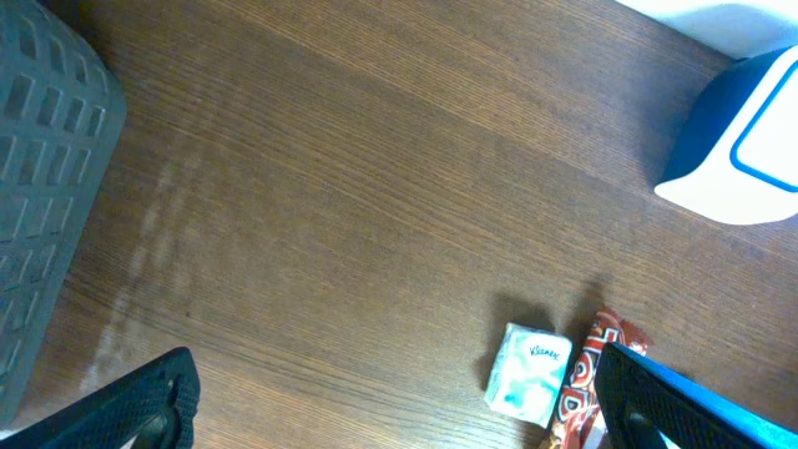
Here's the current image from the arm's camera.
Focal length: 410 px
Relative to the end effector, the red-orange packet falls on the right.
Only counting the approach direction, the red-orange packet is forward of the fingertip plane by 160 mm.
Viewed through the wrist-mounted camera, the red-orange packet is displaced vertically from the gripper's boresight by 225 mm down.
